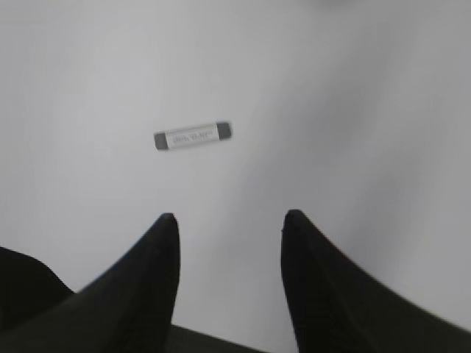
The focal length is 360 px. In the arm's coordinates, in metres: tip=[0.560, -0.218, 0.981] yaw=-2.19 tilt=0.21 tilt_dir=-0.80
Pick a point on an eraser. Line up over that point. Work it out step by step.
Eraser: pixel (193, 137)
Spot straight below the gripper: (220, 142)
Offset right in the image ≈ -0.023 m
Offset up in the image ≈ 0.006 m
Image right, in the arm's axes = (cos(yaw), sin(yaw)) = (cos(-2.19), sin(-2.19)) = (-0.580, -0.814)
Image up, in the arm's axes = (-sin(yaw), cos(yaw)) = (0.814, -0.580)
Move = offset right × image right + offset up × image up = -0.023 × (-0.580, -0.814) + 0.006 × (0.814, -0.580) = (0.018, 0.015) m
Goal = tip + move = (0.560, -0.218) + (0.018, 0.015) = (0.578, -0.203) m
Length of the move = √(0.018² + 0.015²) = 0.023 m
Lined up to begin with (within 0.02 m)? 0.023 ≥ 0.02, so no
